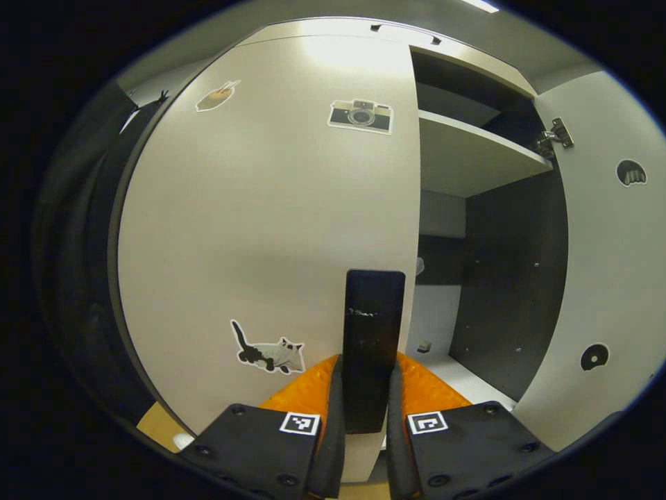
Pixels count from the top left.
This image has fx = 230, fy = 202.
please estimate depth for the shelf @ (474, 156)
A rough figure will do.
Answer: about 23 centimeters
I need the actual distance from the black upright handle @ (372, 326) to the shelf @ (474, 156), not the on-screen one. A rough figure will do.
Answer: about 29 centimeters
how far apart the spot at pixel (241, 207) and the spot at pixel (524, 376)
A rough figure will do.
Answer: about 44 centimeters
